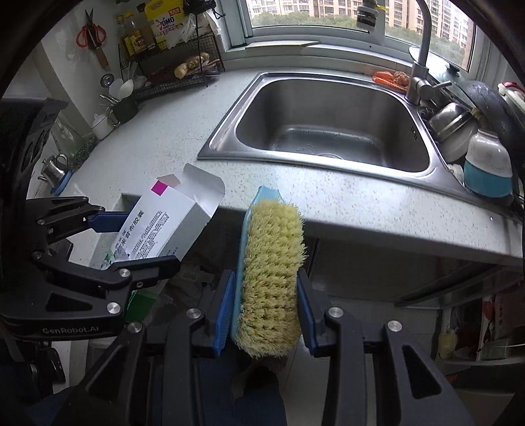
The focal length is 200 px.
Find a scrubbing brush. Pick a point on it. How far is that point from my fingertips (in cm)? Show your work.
Where the fingertips would meet: pixel (266, 278), depth ≈ 12.9 cm
Scrubbing brush: pixel (265, 324), depth ≈ 9.5 cm
Forward = object depth - fingertip depth = 9.5 - 12.9 = -3.4 cm
Right of the fingertips ≈ -0.1 cm
Down from the fingertips ≈ 1.6 cm
Distance = sqrt(forward^2 + right^2 + down^2) = sqrt((-3.4)^2 + (-0.1)^2 + 1.6^2) = 3.8 cm
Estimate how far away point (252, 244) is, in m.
0.113
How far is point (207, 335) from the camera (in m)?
0.066
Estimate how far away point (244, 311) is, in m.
0.101
